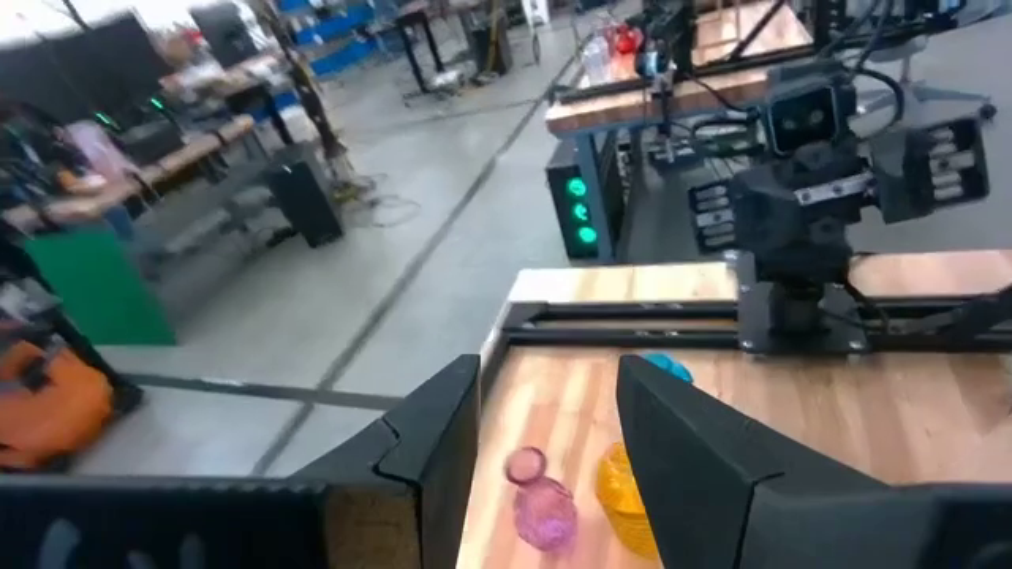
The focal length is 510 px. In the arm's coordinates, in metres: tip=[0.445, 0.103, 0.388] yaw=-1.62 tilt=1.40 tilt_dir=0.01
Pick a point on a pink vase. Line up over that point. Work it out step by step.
Pink vase: pixel (543, 503)
Going straight down, the gripper lands: below the image
Offset right in the image: about -0.076 m
Offset up in the image: about 0.206 m
Image right, in the arm's axes = (cos(yaw), sin(yaw)) = (cos(-1.62), sin(-1.62)) = (-0.049, -0.999)
Image up, in the arm's axes = (-sin(yaw), cos(yaw)) = (0.999, -0.049)
Move = offset right * image right + offset up * image up = -0.076 * (-0.049, -0.999) + 0.206 * (0.999, -0.049) = (0.210, 0.066) m
New position = tip + move = (0.445, 0.103) + (0.210, 0.066) = (0.655, 0.169) m
Distance to move = sqrt(0.210^2 + 0.066^2) = 0.220 m
Already lined up (within 0.02 m)? 0.220 >= 0.02, so no
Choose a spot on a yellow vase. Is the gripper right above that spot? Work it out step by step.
Yellow vase: pixel (620, 500)
Going straight down, the gripper lands: below the image
Offset right in the image: about -0.009 m
Offset up in the image: about 0.192 m
Image right, in the arm's axes = (cos(yaw), sin(yaw)) = (cos(-1.62), sin(-1.62)) = (-0.049, -0.999)
Image up, in the arm's axes = (-sin(yaw), cos(yaw)) = (0.999, -0.049)
Move = offset right * image right + offset up * image up = -0.009 * (-0.049, -0.999) + 0.192 * (0.999, -0.049) = (0.192, 0.000) m
New position = tip + move = (0.445, 0.103) + (0.192, 0.000) = (0.637, 0.103) m
Distance to move = sqrt(0.192^2 + 0.000^2) = 0.192 m
Lined up (within 0.02 m)? 0.192 >= 0.02, so no
